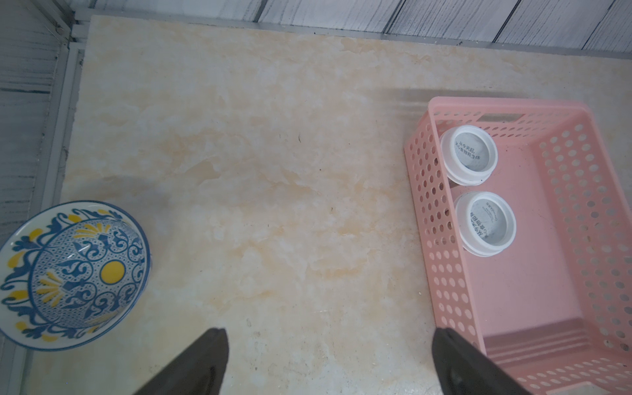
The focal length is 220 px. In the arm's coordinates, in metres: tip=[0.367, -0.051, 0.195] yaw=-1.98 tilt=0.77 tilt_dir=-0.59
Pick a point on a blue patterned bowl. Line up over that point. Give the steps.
Blue patterned bowl: at (75, 257)
Spot straight below the gripper: (297, 296)
Gap right in the image ≈ -0.232 m
Gap up in the image ≈ 0.041 m
Image right, in the arm's axes = (cos(yaw), sin(yaw)) = (cos(-1.98), sin(-1.98)) = (-0.398, -0.917)
Image up, in the arm's axes = (-sin(yaw), cos(yaw)) = (0.917, -0.398)
Move = gap right × image right + gap up × image up = -0.232 × (-0.398, -0.917) + 0.041 × (0.917, -0.398) = (0.130, 0.196) m
New position = tip + move = (0.367, -0.051) + (0.130, 0.196) = (0.497, 0.145) m
Length of the move = √(0.130² + 0.196²) = 0.235 m
Already lined up (within 0.02 m)? 0.235 ≥ 0.02, so no
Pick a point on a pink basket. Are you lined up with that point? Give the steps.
Pink basket: at (538, 303)
Spot straight below the gripper: (297, 296)
Gap right in the image ≈ 0.339 m
Gap up in the image ≈ -0.014 m
Image right, in the arm's axes = (cos(yaw), sin(yaw)) = (cos(-1.98), sin(-1.98)) = (-0.398, -0.917)
Image up, in the arm's axes = (-sin(yaw), cos(yaw)) = (0.917, -0.398)
Move = gap right × image right + gap up × image up = 0.339 × (-0.398, -0.917) + (-0.014) × (0.917, -0.398) = (-0.148, -0.305) m
New position = tip + move = (0.367, -0.051) + (-0.148, -0.305) = (0.219, -0.356) m
Length of the move = √((-0.148)² + (-0.305)²) = 0.339 m
Lined up (within 0.02 m)? 0.339 ≥ 0.02, so no
